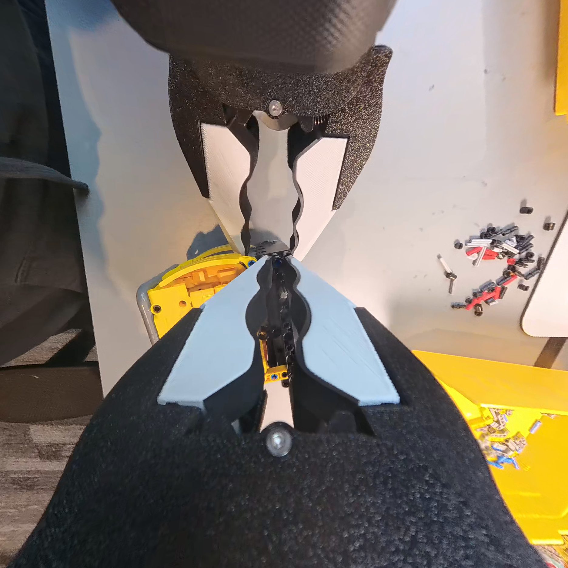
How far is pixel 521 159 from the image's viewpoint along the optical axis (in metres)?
0.254

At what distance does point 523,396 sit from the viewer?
253 mm

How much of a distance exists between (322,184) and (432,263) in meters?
0.212

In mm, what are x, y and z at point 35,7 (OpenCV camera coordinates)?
(-194, -216, 188)

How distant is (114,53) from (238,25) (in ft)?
0.804

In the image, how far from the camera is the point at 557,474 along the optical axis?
363mm

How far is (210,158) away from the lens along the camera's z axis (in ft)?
0.420

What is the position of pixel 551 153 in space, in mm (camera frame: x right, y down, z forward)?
(276, -134, 255)

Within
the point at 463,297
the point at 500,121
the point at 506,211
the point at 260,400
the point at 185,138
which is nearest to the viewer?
the point at 185,138

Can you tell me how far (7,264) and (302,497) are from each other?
265mm

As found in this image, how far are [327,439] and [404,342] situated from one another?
30.8cm

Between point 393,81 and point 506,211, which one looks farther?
point 506,211

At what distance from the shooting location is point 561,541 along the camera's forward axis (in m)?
0.325

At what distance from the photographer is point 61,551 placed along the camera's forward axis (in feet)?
0.125

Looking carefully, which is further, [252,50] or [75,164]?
[75,164]

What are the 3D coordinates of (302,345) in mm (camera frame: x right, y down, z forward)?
(6, 20, 79)

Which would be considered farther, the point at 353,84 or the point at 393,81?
the point at 393,81

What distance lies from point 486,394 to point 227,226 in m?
0.289

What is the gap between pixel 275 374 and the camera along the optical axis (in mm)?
183

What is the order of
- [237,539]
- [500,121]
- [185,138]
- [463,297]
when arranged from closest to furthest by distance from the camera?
[237,539]
[185,138]
[500,121]
[463,297]

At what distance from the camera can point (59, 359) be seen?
40.4 centimetres

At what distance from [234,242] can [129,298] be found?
0.549ft

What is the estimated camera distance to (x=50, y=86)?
8.02 inches
